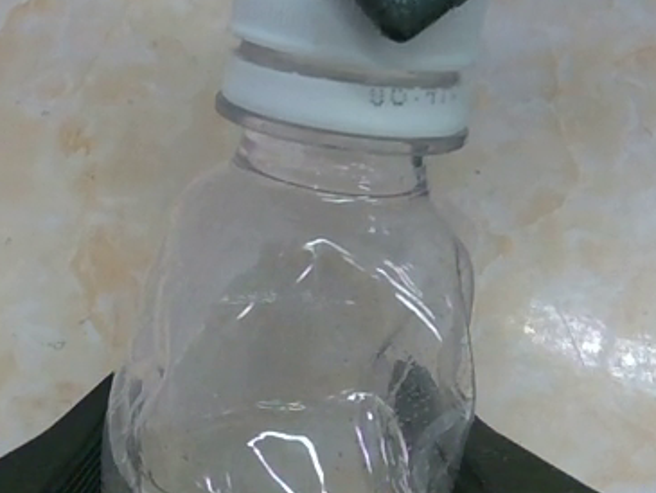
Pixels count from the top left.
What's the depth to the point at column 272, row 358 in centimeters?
9.1 centimeters

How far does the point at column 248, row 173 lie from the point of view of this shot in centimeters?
9.5 centimeters

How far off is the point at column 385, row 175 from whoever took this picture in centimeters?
9.3 centimeters

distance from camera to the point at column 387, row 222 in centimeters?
9.4 centimeters

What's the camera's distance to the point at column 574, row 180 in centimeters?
25.0 centimeters

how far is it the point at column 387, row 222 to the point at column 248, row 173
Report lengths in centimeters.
1.8 centimeters

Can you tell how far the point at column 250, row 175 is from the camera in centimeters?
9.5 centimeters

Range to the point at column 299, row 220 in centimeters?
9.3 centimeters

